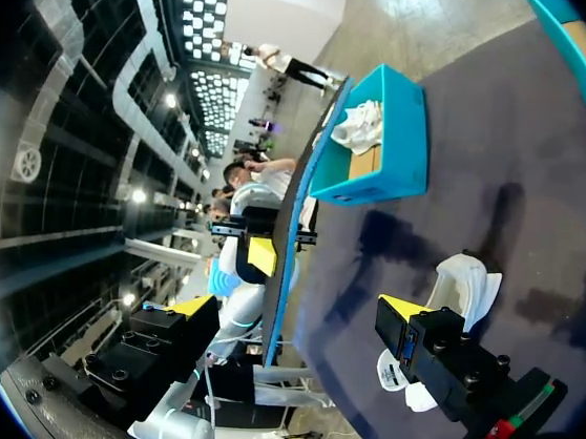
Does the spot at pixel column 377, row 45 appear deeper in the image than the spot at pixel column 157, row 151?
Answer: no
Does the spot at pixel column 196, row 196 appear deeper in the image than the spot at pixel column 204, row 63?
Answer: yes
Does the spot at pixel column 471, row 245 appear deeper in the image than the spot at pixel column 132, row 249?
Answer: no
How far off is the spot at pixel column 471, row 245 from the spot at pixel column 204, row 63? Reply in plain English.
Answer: Approximately 7.99 metres.
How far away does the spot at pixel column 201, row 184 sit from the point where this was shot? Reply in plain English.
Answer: Roughly 7.31 metres.
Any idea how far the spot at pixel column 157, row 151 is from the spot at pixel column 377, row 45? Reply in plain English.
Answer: 6.54 metres
